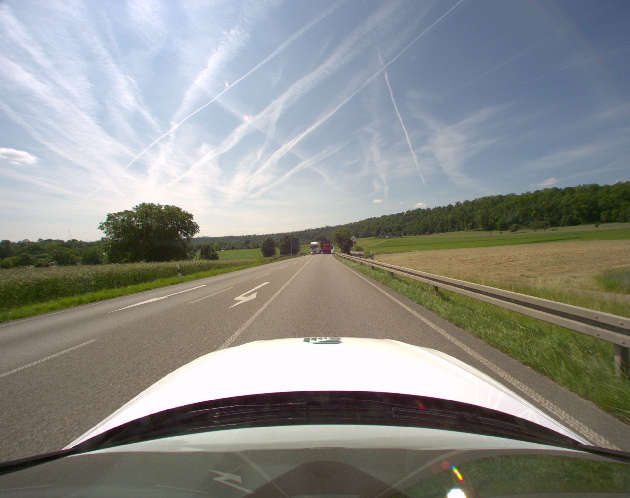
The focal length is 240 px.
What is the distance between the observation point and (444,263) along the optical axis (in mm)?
47532

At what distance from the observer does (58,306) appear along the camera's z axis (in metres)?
7.47

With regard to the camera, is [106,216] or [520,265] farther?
[106,216]

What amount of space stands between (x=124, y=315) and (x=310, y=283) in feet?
20.9

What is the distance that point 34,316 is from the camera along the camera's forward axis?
21.2 ft

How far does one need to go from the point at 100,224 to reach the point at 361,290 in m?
65.7

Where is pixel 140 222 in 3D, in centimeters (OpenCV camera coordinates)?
(-3931, -544, 5184)

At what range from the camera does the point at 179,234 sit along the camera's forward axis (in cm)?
5303

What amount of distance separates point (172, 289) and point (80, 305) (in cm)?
296

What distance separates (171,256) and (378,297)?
58.3m

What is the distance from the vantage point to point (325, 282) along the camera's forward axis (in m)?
10.5

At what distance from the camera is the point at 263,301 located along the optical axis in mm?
6958

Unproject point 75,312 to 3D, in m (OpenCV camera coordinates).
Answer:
(-6.96, 1.83, 6.71)

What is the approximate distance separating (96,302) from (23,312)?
166 centimetres

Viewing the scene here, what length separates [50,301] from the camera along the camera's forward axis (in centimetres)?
809

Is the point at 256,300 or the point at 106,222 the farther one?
the point at 106,222

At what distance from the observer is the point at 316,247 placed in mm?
76782

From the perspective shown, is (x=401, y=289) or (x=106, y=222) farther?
(x=106, y=222)

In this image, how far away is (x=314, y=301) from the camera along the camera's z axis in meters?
6.62

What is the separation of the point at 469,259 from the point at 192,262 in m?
52.5

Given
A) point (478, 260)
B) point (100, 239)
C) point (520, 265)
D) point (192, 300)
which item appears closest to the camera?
point (192, 300)

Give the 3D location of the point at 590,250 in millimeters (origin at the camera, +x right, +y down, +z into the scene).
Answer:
(52902, 554, 45905)

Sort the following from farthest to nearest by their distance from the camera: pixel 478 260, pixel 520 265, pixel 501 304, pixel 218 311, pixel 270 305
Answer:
pixel 478 260
pixel 520 265
pixel 270 305
pixel 218 311
pixel 501 304
